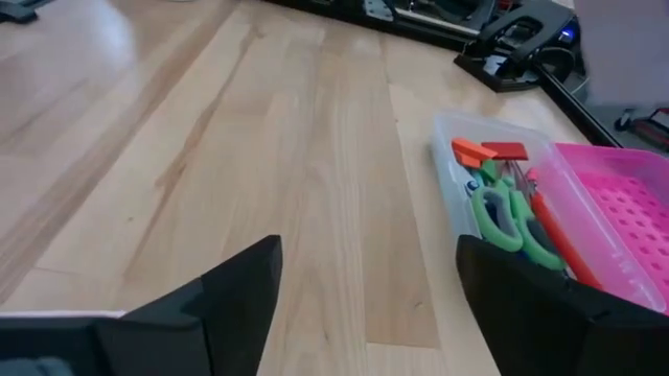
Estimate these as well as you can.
(1) Which way to the red eraser at pixel (512, 151) from the tool tip, left or right?
Solution: right
(2) How far in front of the tool tip does the red eraser at pixel (512, 151) sit along the gripper's axis, ignoring sideways offset in m?
Solution: approximately 0.249 metres
